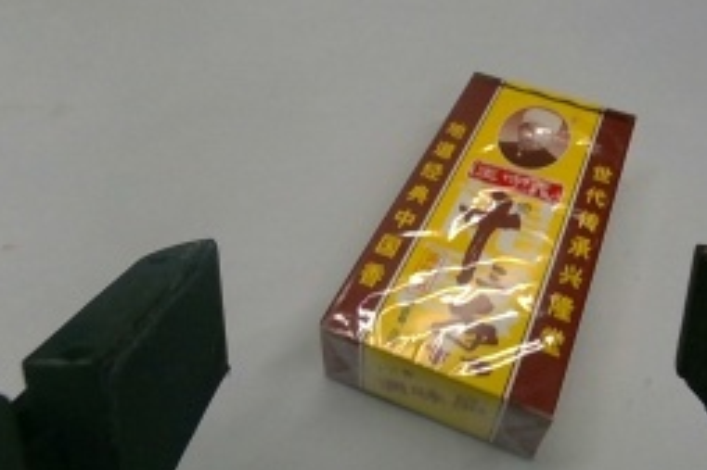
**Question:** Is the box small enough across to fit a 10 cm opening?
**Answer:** yes

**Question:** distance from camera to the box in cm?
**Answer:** 14.8

